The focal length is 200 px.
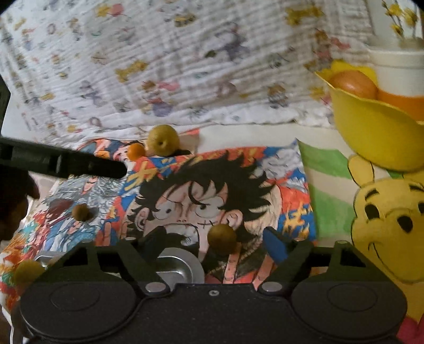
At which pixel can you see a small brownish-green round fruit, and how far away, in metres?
[222,238], 0.171 metres

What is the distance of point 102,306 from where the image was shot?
0.04 meters

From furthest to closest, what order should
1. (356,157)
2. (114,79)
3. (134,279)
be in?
(114,79) > (356,157) > (134,279)

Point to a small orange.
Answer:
(137,150)

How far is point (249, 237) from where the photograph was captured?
0.18 m

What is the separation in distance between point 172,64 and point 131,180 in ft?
0.67

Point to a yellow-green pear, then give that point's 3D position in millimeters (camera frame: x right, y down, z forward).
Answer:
(162, 140), at (-80, -66, 293)

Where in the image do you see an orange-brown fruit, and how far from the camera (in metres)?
(354, 83), 0.170 metres

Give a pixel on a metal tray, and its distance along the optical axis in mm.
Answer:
(180, 267), 171 mm

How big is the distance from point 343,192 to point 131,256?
211 millimetres

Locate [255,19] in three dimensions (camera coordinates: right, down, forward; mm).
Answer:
(61, -240, 213)

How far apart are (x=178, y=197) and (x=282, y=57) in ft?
0.86

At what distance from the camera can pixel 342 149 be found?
0.24 m

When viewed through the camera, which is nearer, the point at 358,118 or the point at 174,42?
the point at 358,118

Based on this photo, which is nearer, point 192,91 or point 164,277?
point 164,277

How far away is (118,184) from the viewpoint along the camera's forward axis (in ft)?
1.00

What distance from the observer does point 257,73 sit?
28.0cm

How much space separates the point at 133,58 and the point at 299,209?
0.35 metres

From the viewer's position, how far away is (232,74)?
288 millimetres

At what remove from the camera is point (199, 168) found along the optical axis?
0.27 meters

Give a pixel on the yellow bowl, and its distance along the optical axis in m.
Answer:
(371, 132), 0.164 m

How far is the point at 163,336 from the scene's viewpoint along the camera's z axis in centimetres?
3.5

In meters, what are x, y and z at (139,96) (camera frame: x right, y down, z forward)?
(-0.144, -0.165, 0.336)
